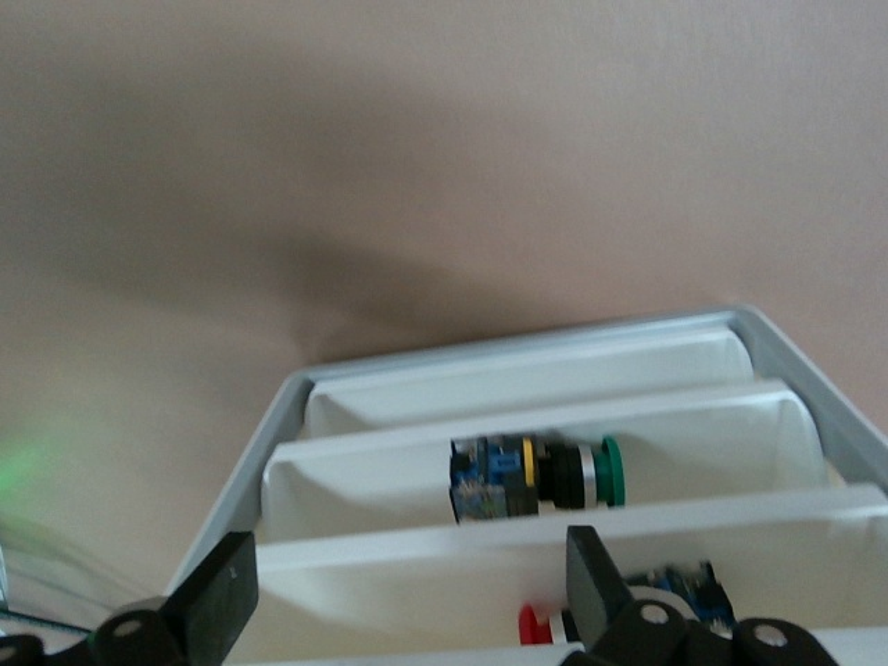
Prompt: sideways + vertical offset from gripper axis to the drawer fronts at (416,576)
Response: The sideways and vertical offset from the gripper's axis to the drawer fronts at (416,576) is 0.1 inches to the left and 1.3 inches down.

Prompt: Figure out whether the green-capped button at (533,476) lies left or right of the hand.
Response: In this image, the green-capped button at (533,476) sits on the gripper's right.

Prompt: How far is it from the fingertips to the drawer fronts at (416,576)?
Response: The distance separating the drawer fronts at (416,576) from the fingertips is 2.0 inches.

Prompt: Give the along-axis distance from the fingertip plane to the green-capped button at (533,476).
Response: The green-capped button at (533,476) lies ahead of the gripper tips, along the gripper axis, by 2.6 inches.

